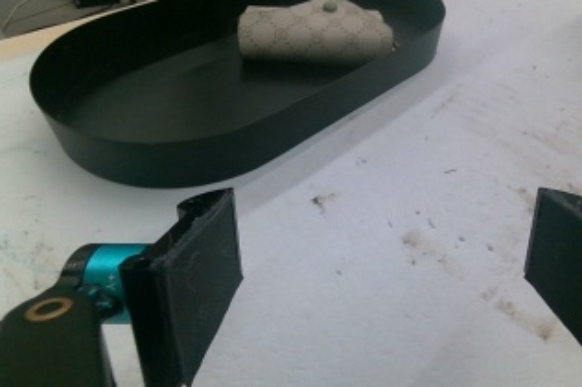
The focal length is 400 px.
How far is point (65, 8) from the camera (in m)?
1.606
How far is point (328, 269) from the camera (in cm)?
17.9
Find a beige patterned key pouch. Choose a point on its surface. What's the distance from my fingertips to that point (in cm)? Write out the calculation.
Where the fingertips would meet: pixel (382, 234), depth ≈ 11.4 cm
Beige patterned key pouch: pixel (325, 30), depth ≈ 27.4 cm
Forward = object depth - fingertip depth = 27.4 - 11.4 = 16.0 cm
Right of the fingertips ≈ -2.6 cm
Down from the fingertips ≈ -13.0 cm
Distance = √(forward² + right² + down²) = √(16.0² + (-2.6)² + (-13.0)²) = 20.8 cm
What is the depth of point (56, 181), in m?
0.202
